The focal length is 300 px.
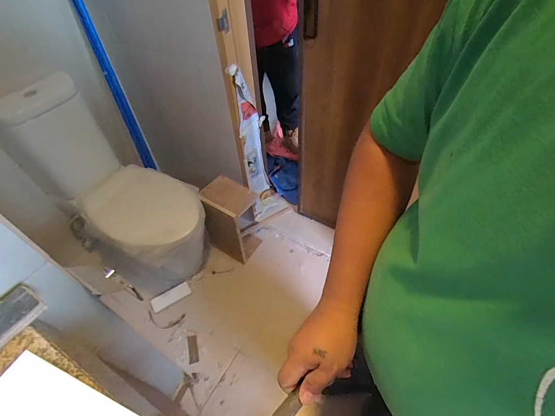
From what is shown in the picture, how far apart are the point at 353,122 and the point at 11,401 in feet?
3.928

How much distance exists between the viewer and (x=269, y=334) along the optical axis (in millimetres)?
1333

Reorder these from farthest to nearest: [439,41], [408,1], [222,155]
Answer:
[222,155], [408,1], [439,41]

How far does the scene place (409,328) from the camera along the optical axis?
0.255 m

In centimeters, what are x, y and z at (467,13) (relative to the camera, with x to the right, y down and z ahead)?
(13.3, -13.6, 20.7)

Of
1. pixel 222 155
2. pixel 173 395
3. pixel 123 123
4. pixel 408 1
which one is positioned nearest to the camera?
pixel 408 1

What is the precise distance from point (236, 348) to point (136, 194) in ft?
2.570

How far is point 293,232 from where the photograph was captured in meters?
1.651

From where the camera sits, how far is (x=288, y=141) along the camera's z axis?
2055mm

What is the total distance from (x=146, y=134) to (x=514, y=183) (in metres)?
1.658

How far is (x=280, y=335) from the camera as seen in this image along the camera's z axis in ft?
4.359

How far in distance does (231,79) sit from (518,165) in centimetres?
106.4

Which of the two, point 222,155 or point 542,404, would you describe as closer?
point 542,404

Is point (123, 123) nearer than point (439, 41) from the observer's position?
No

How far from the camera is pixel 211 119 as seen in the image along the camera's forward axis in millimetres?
1489

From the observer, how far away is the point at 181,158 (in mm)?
1678

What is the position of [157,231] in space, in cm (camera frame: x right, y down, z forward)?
(-47.5, 9.5, 117.3)

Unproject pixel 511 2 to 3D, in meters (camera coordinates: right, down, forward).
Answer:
(0.139, -0.122, 0.176)

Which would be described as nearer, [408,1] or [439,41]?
[439,41]

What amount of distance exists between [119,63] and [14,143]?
0.519m

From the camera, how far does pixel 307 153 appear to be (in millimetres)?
1284

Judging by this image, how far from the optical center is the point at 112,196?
4.071 ft

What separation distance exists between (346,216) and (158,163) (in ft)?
5.048
